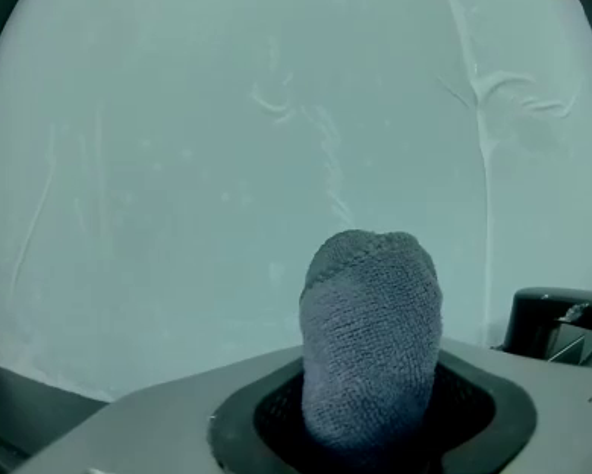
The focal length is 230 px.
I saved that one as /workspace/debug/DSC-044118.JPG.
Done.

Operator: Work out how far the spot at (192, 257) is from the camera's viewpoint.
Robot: 4.2 inches
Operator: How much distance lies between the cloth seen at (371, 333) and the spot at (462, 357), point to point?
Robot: 1.5 inches
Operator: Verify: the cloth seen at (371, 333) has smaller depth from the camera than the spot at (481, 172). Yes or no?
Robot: yes
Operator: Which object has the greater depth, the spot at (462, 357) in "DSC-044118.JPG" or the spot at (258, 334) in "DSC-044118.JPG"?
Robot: the spot at (258, 334) in "DSC-044118.JPG"
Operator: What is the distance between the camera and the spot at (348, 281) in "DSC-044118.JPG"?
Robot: 2.7 inches
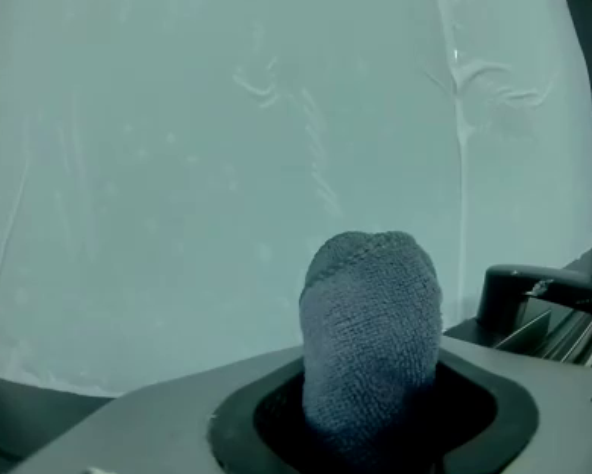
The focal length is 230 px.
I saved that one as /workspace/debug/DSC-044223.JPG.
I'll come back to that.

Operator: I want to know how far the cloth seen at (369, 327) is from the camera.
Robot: 2.4 inches
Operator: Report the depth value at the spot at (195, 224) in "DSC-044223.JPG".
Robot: 4.1 inches
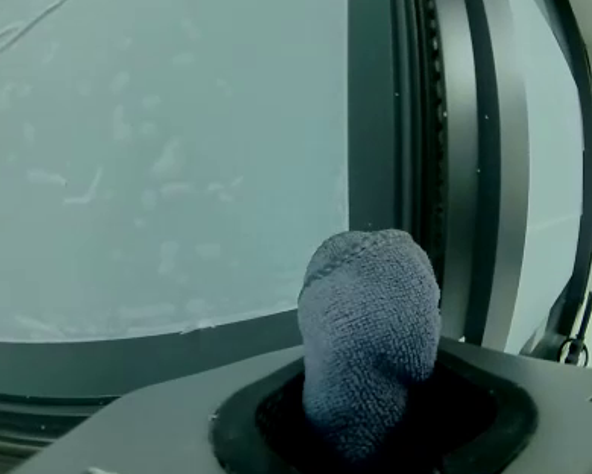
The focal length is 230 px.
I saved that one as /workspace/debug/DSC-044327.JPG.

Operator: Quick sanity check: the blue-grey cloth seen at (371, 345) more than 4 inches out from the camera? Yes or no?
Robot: no
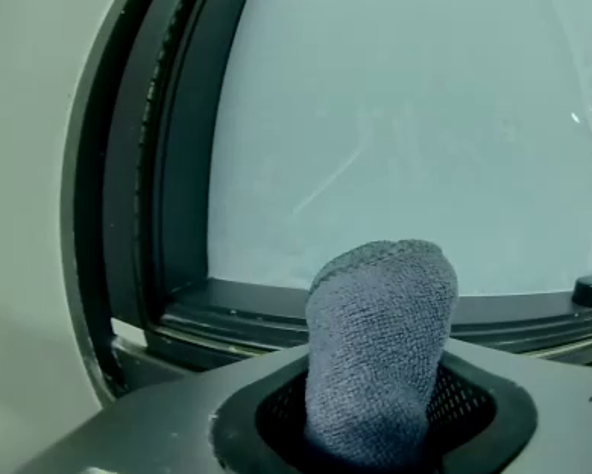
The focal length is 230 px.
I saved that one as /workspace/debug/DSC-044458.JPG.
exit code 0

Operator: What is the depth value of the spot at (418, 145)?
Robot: 6.2 inches
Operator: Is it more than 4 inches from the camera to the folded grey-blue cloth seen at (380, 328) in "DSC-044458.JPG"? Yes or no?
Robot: no
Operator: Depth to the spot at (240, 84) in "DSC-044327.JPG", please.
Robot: 5.1 inches
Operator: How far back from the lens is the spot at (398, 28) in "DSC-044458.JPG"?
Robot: 5.7 inches
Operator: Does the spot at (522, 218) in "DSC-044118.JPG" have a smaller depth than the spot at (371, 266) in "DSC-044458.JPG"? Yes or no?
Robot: no
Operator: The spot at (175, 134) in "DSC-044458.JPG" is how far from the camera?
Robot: 6.2 inches
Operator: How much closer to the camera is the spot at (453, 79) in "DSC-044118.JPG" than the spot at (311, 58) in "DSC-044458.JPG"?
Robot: 2.8 inches
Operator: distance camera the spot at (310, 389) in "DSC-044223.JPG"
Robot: 2.7 inches
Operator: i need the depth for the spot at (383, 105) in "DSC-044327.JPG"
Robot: 4.6 inches
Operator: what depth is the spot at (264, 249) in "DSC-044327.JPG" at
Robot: 6.2 inches
